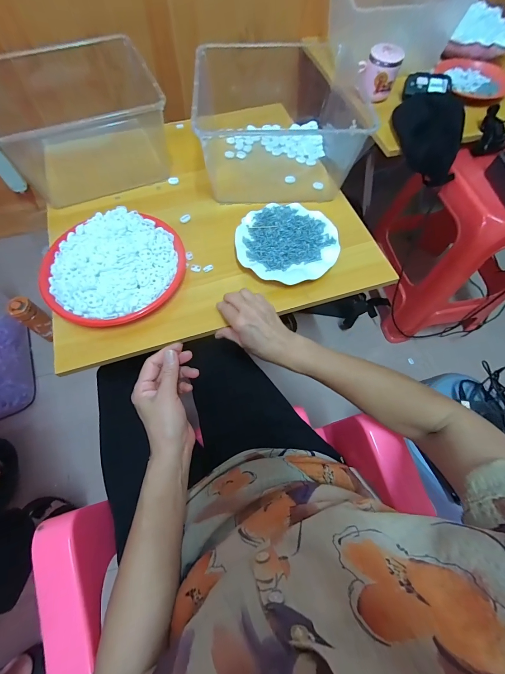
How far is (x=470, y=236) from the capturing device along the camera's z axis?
0.69m

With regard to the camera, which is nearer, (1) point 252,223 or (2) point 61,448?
(1) point 252,223

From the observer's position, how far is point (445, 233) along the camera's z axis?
2.876 feet

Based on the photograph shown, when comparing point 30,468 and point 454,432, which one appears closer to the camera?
point 454,432

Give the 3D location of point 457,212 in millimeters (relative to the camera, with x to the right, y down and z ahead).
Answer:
(483, -292, 702)

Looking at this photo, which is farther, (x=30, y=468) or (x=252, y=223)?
(x=30, y=468)

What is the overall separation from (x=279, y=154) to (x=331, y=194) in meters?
0.16

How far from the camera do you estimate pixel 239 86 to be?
92.2cm

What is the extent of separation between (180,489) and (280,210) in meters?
0.50

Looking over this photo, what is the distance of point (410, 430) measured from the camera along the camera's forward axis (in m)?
0.34

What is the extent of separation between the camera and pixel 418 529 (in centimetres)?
24.1

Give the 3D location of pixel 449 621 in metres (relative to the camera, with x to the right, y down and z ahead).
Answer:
(0.124, 0.180, 0.180)

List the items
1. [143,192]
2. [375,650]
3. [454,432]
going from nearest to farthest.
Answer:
[375,650] → [454,432] → [143,192]

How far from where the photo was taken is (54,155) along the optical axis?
58.6 cm

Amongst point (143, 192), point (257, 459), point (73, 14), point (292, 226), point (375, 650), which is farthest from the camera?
point (73, 14)

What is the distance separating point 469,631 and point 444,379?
574 millimetres

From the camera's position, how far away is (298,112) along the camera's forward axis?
987 millimetres

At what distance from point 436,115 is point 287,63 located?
521mm

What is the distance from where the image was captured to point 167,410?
0.32 m

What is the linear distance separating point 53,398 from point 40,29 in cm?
101.4

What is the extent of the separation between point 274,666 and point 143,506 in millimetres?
175

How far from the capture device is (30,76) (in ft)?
2.58

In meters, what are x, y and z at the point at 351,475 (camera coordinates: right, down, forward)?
(0.138, 0.195, 0.400)
